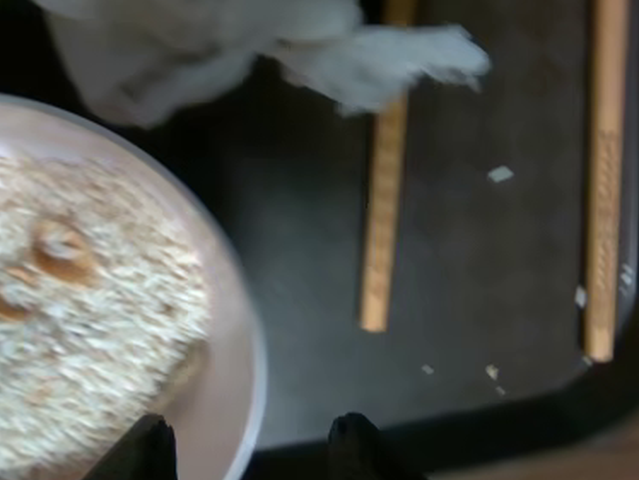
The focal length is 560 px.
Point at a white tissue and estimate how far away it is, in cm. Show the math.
Location: (168, 7)
Edge pixels: (52, 33), (465, 33)
Size in pixels = 465 - 52 = 413 px
Real size ≈ 9.9 cm
Distance = focal length * real size / size in pixels = 560 * 9.9 / 413 = 13.4 cm
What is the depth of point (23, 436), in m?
0.15
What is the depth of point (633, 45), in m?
0.15
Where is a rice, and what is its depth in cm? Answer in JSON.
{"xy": [24, 356], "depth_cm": 14.7}
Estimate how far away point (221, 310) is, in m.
0.15
